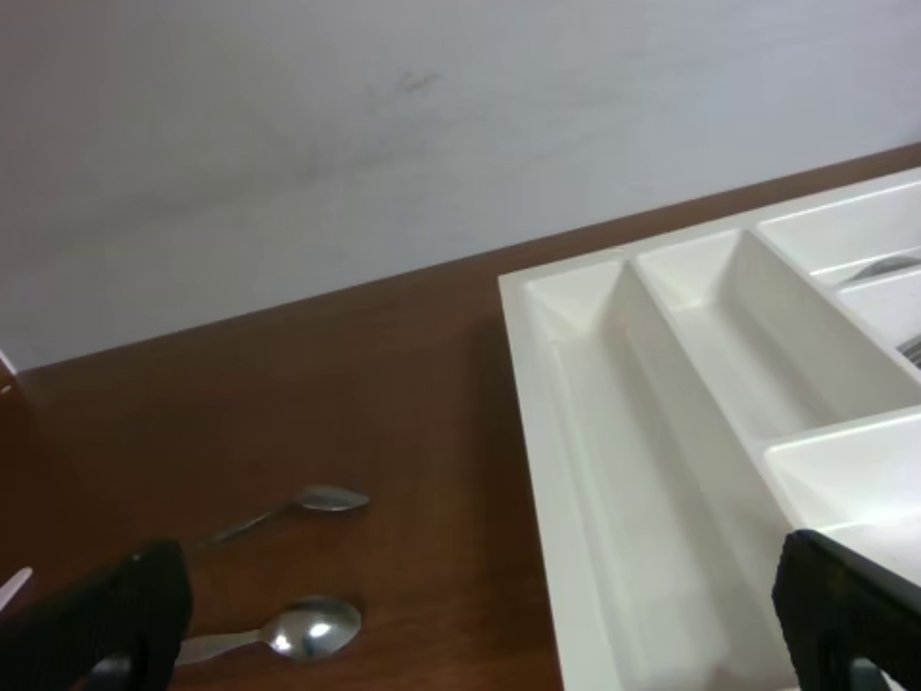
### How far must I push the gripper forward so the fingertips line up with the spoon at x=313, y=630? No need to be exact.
approx. 13 centimeters

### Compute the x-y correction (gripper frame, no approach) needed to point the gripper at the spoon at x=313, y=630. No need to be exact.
8 centimeters left, 17 centimeters down

